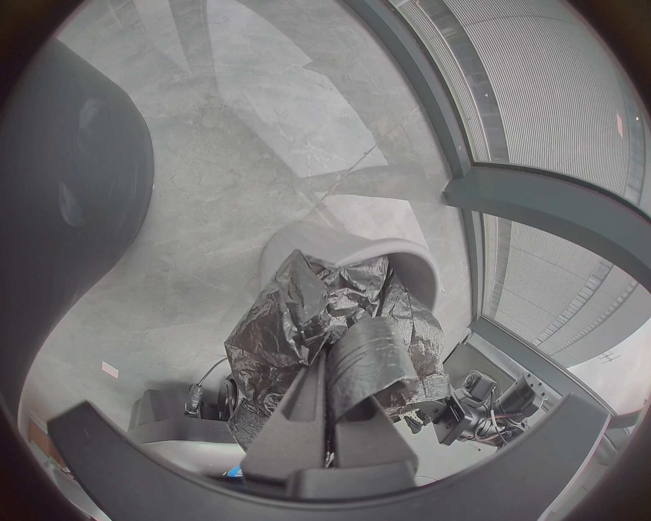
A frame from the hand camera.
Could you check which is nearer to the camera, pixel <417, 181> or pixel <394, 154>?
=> pixel <394, 154>
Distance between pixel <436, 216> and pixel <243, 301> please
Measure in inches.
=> 24
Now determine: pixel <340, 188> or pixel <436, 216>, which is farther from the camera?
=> pixel <436, 216>
